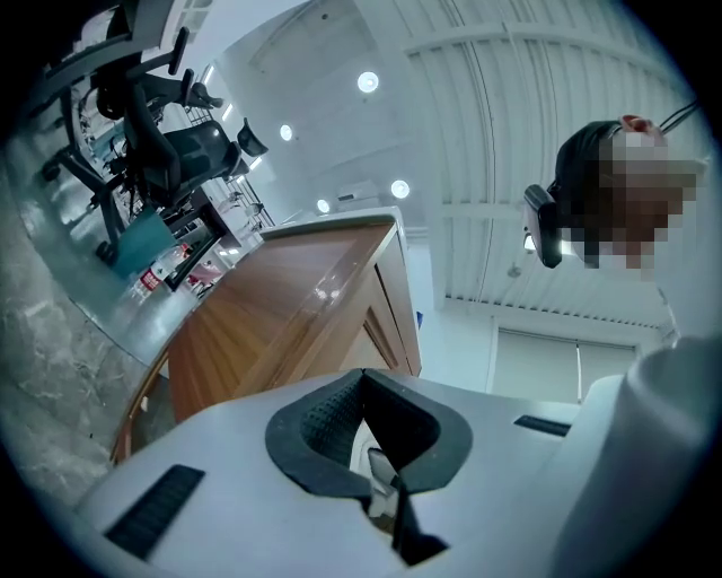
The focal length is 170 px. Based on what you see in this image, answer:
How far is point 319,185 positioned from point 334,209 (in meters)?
1.195

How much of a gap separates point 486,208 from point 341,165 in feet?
17.937

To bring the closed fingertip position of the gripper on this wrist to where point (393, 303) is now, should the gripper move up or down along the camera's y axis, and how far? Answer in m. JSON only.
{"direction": "up", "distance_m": 0.030}

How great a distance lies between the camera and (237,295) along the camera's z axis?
0.788ft

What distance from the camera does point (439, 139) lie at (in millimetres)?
1521

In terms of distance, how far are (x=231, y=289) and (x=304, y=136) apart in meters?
7.476

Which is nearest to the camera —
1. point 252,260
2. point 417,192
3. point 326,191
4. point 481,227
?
point 252,260

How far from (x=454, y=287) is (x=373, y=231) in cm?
353.5

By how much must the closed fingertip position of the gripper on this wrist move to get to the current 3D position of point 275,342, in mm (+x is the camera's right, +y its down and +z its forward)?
(-85, -3, 33)

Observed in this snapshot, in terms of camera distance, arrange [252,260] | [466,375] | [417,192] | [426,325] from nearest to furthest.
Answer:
1. [252,260]
2. [466,375]
3. [426,325]
4. [417,192]

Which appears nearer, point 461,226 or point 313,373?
point 313,373

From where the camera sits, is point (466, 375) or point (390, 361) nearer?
point (390, 361)

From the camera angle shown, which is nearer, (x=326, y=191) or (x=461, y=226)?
(x=461, y=226)

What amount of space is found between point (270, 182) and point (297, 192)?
123.9 centimetres

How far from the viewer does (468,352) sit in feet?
8.880

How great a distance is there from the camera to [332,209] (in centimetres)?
667.6

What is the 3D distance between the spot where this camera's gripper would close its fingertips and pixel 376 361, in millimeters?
160

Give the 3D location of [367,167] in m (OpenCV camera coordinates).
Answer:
(0.218, -4.055, 5.086)

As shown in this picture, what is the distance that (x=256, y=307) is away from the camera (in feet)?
0.638

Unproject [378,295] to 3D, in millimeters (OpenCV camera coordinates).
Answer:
(22, 10, 214)

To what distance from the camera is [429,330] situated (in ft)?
10.653

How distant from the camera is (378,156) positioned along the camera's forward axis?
4.632m

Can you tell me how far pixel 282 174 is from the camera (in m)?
5.831

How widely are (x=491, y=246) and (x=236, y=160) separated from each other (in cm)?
307.8

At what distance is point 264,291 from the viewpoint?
8.46 inches

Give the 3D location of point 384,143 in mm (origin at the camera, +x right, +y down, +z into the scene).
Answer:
(704, -4332, 4241)

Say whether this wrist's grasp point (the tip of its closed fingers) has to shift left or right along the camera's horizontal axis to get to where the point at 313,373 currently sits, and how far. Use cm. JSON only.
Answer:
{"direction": "left", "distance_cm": 4.9}
